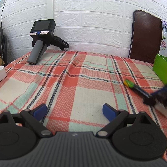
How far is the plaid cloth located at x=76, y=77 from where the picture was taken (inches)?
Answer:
8.7 in.
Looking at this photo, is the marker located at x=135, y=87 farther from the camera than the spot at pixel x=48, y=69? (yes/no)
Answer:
No.
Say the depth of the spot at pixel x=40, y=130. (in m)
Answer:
0.060 m.
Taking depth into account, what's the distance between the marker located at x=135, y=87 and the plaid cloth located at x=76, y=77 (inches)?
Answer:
5.4 in.
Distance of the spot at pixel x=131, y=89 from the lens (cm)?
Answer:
20.1 cm.
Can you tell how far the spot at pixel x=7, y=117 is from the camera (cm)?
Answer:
6.6 cm.
